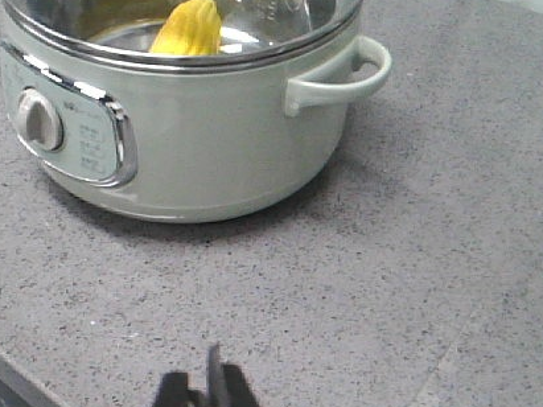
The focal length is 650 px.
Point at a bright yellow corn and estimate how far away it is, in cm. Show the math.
Location: (190, 28)
Opposite edges: (164, 24), (221, 24)
Apparent size = 221 - 164 = 57 px
Actual size ≈ 4.3 cm
Distance from the camera = focal length * actual size / apparent size = 650 * 4.3 / 57 = 49.0 cm
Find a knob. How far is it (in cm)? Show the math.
Location: (38, 120)
Opposite edges: (22, 92), (52, 151)
Apparent size = sqrt((52 - 22)^2 + (151 - 92)^2) = 66 px
Actual size ≈ 3.9 cm
Distance from the camera = focal length * actual size / apparent size = 650 * 3.9 / 66 = 38.4 cm
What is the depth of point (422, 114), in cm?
55.8
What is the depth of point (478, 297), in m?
0.420
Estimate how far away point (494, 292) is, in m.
0.423
